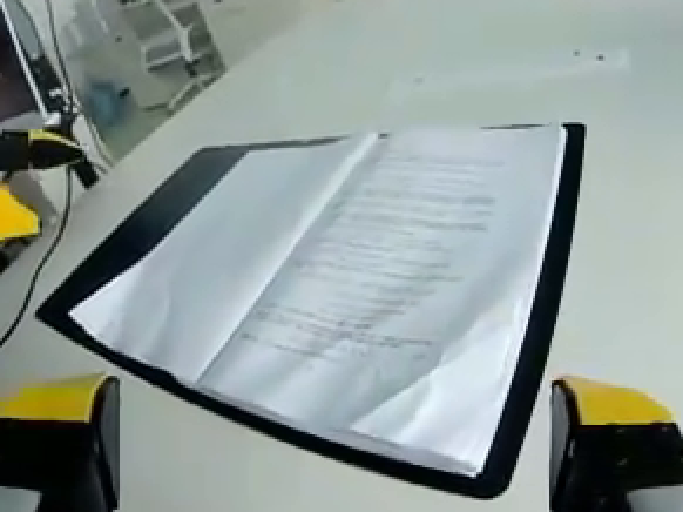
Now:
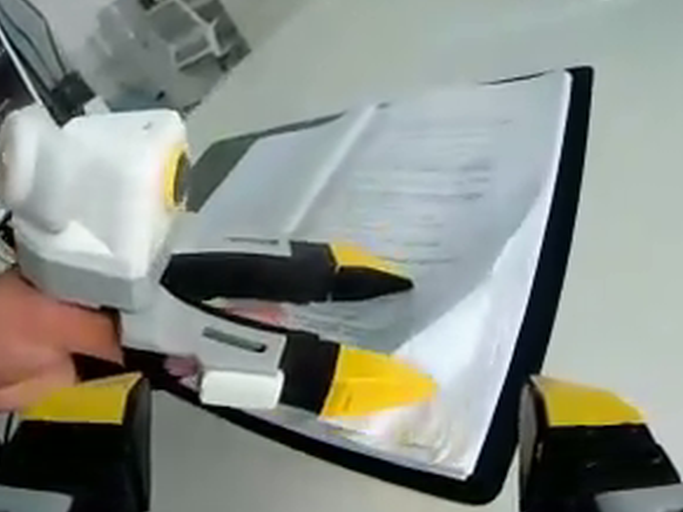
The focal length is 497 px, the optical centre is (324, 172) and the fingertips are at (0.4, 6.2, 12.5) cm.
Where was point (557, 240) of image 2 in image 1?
[552, 274]
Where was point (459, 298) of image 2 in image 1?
[466, 315]
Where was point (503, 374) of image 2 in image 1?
[507, 385]
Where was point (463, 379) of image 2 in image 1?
[468, 389]
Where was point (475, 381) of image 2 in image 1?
[480, 391]
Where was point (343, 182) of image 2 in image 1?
[346, 203]
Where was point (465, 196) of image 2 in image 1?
[469, 226]
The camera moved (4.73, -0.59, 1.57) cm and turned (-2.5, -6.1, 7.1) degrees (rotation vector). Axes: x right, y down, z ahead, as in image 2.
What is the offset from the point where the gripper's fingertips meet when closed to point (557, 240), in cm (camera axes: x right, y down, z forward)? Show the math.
Same point in image 1: (552, 274)
Lens distortion: too large to triangulate
Estimated depth: about 24.3 cm
Right of the camera: about 12.4 cm
Down from the camera: about 3.6 cm
From the fingertips = (right, down, depth) - fingertips = (12.4, 3.6, 24.3) - (0.4, 6.2, 12.5) = (12.0, -2.6, 11.8) cm
Between the fingers? no
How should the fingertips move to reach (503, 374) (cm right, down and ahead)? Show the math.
Same point in image 1: (507, 385)
Lens distortion: too large to triangulate
Estimated depth: about 19.6 cm
Right of the camera: about 7.9 cm
Down from the camera: about 8.9 cm
From the fingertips = (right, down, depth) - fingertips = (7.9, 8.9, 19.6) - (0.4, 6.2, 12.5) = (7.5, 2.7, 7.1) cm
Between the fingers? no
